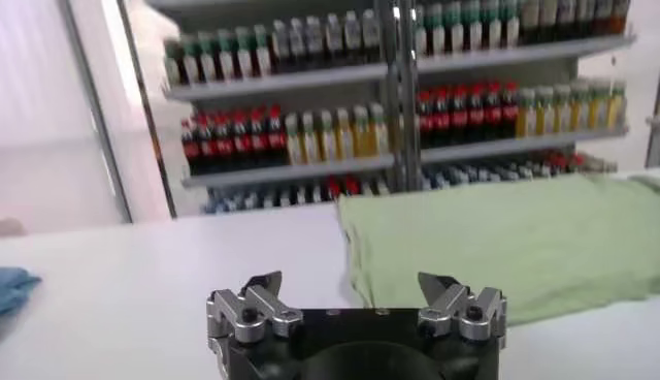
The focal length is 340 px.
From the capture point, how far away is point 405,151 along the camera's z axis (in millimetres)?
1305

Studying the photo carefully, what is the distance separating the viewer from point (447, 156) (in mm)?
1410

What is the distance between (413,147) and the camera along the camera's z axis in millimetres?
1295

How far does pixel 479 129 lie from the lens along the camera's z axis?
4.645 ft

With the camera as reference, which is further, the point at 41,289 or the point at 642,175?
the point at 642,175

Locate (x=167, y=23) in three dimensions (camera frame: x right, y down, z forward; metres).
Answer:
(-0.828, -0.874, 1.716)

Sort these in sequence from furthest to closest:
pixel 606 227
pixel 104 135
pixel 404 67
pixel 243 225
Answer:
pixel 104 135
pixel 404 67
pixel 243 225
pixel 606 227

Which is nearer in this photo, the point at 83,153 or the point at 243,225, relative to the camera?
the point at 243,225

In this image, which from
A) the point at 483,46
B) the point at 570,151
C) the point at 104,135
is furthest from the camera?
the point at 104,135

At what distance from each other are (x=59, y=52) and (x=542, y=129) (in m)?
2.425

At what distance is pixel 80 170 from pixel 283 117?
140.6 cm

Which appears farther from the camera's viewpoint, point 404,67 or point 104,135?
point 104,135

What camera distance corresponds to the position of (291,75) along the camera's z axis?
1.315 m

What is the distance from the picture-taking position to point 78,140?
6.350 feet

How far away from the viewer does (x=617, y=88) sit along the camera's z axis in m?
1.371

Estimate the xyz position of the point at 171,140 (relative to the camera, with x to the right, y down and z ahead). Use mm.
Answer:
(-864, -296, 1846)

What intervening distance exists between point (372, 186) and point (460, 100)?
0.513 metres

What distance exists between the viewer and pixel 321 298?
0.420m

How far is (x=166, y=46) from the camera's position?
4.283 feet

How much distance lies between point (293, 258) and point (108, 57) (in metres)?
1.943

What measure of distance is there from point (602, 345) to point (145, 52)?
209.5cm

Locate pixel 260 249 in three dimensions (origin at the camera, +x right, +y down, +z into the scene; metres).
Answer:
(-0.115, 0.089, 0.562)

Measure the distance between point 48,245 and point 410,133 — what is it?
110.9 centimetres
